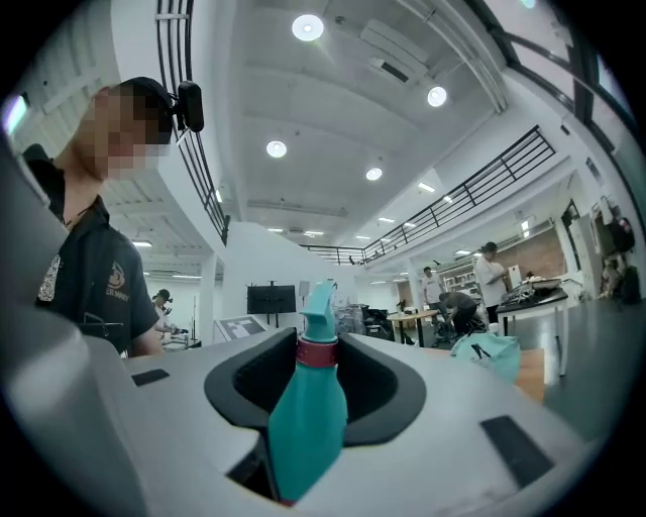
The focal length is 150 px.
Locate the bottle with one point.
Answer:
(305,415)

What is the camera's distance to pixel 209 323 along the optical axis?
2159 millimetres

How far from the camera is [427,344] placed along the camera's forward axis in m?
2.368

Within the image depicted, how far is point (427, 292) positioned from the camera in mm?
2726

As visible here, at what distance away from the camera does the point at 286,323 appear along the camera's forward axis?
10.647 ft
